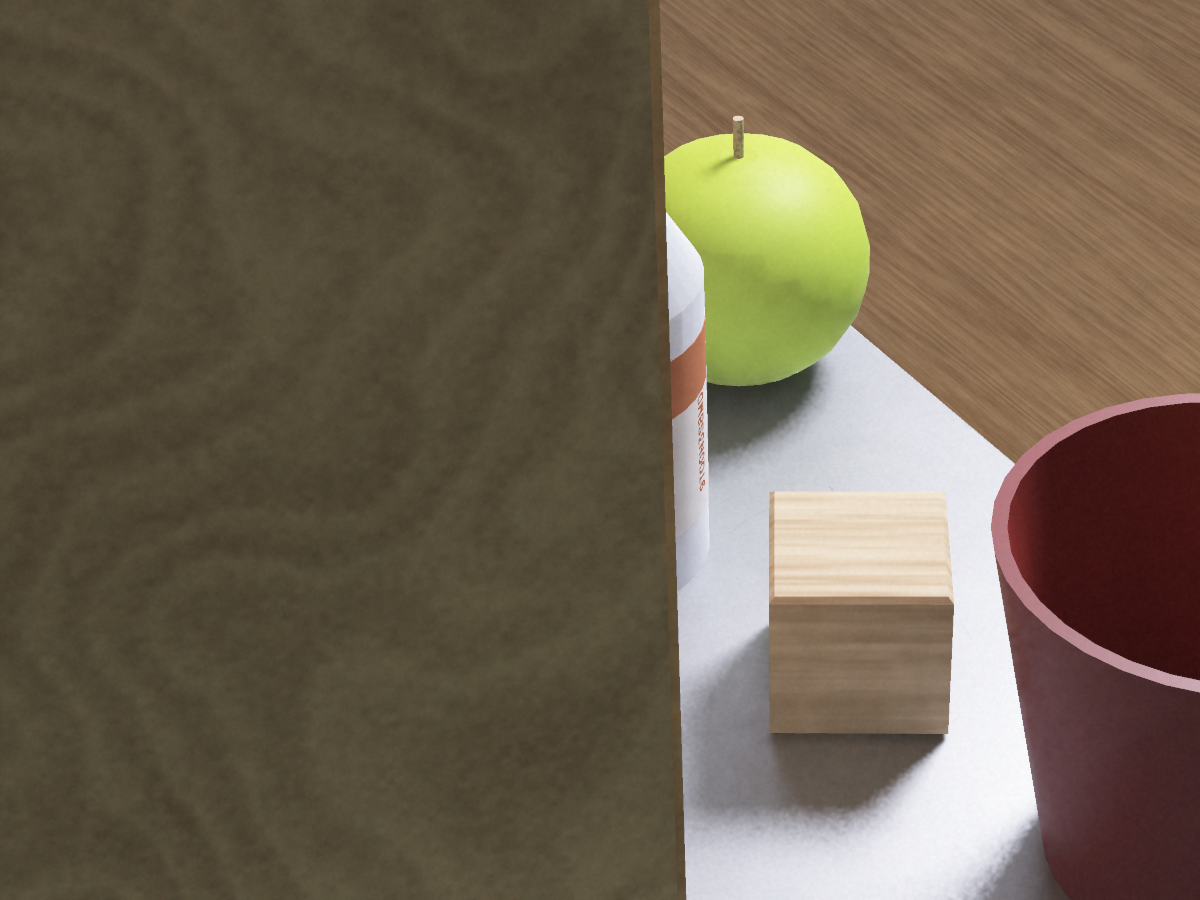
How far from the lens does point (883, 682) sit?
1.886 feet

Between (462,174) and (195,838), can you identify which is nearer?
(462,174)

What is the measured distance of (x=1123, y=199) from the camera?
202.8cm

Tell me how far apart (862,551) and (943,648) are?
0.03 meters

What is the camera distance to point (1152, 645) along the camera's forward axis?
1.857ft

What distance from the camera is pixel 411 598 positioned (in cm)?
41.6

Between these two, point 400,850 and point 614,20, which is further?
point 400,850

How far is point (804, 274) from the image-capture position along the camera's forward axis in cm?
65.2

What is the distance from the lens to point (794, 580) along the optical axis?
0.57 metres

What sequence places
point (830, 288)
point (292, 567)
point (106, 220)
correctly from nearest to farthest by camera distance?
point (106, 220), point (292, 567), point (830, 288)

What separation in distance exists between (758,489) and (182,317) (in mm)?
292

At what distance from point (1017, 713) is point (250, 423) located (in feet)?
0.81

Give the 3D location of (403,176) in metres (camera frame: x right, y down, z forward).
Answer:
(-0.026, -0.036, 0.375)

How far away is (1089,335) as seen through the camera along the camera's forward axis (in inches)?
74.49

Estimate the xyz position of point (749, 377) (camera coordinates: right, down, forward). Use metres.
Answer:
(0.035, -0.017, 0.668)

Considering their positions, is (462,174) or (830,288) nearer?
(462,174)

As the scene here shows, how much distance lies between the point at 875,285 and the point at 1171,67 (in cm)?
38.5

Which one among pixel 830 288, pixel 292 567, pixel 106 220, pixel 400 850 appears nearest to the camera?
pixel 106 220

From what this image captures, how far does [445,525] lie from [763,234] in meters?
0.25

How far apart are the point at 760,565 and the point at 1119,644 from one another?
0.317 feet

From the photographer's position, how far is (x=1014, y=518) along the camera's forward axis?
1.715 ft

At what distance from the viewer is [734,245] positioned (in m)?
0.65

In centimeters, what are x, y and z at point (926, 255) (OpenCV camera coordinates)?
(22.9, -13.6, 197.9)
